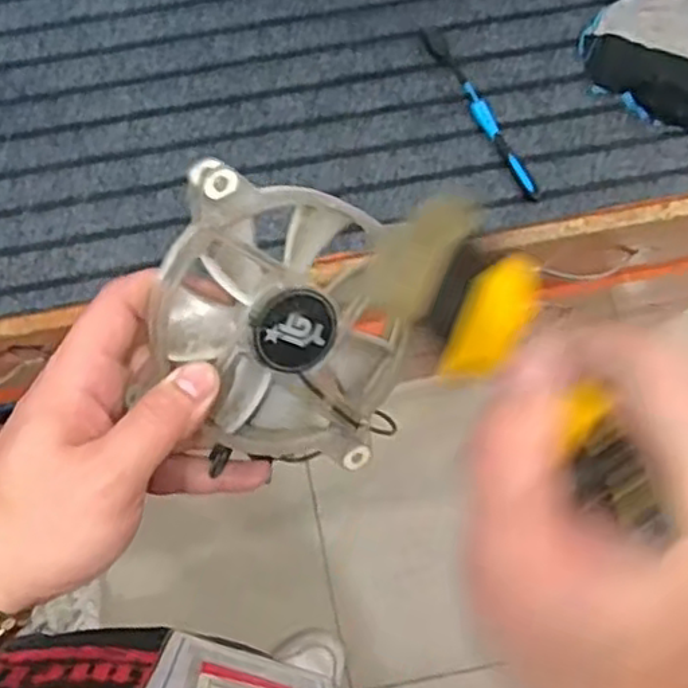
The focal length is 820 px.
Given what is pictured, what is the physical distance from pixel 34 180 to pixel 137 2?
0.203m

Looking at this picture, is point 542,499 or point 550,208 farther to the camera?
point 550,208

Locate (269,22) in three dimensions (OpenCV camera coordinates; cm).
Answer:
(-7.2, -30.4, 76.6)

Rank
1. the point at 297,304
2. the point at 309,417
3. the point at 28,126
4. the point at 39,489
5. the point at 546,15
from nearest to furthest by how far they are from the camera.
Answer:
the point at 39,489
the point at 297,304
the point at 309,417
the point at 28,126
the point at 546,15

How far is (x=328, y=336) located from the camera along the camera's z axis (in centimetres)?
36.9

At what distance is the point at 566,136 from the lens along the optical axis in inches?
30.32

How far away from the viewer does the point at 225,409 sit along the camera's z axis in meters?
0.375

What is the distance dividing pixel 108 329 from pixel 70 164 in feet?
1.437

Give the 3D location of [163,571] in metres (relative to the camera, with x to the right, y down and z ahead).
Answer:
(-0.308, 0.384, 1.379)

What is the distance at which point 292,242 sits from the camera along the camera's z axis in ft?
1.163

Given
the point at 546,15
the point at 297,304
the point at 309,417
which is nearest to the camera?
the point at 297,304

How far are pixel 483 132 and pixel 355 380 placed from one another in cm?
43.5

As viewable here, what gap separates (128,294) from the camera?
0.348 meters

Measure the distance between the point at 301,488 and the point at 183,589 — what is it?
262 mm

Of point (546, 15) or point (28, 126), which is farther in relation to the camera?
point (546, 15)

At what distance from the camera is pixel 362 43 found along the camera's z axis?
2.531 feet

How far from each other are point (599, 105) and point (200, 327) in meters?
0.559

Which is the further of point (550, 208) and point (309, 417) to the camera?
point (550, 208)

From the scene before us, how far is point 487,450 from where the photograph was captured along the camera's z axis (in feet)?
0.783

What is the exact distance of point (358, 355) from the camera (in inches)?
15.73

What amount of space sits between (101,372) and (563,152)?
0.555 metres

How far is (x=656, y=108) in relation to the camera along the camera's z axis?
77.9cm

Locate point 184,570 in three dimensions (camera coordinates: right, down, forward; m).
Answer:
(-0.272, 0.382, 1.385)
